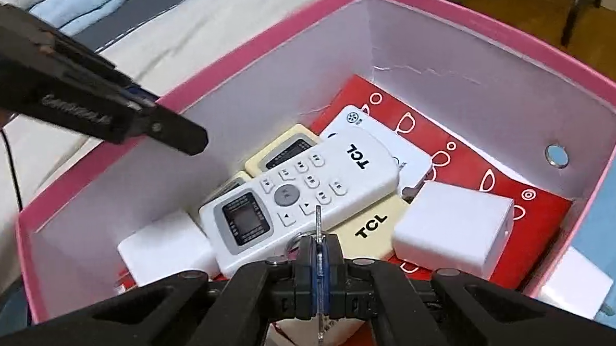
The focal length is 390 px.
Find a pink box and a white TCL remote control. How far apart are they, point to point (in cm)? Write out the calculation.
Pink box: pixel (493, 84), depth ≈ 22.6 cm
White TCL remote control: pixel (348, 171), depth ≈ 23.5 cm
Difference in the image plane ≈ 10.8 cm
Depth difference = 23.5 - 22.6 = 0.9 cm
Distance = sqrt(difference in the image plane^2 + depth difference^2) = sqrt(10.8^2 + 0.9^2) = 10.8 cm
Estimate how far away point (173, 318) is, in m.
0.069
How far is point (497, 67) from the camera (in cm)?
21.6
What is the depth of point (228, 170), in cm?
27.3
